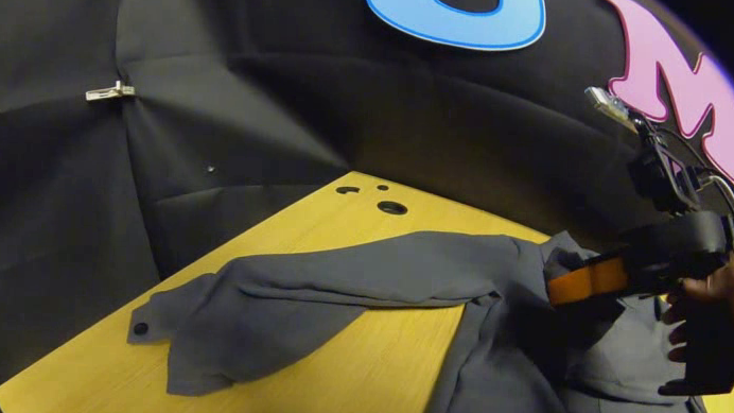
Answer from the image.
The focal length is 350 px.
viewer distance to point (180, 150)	61 cm
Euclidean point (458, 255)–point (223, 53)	61 cm
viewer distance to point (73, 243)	47 cm
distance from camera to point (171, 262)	64 cm
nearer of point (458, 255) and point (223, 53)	point (458, 255)
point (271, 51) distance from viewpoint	60 cm
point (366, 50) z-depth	54 cm
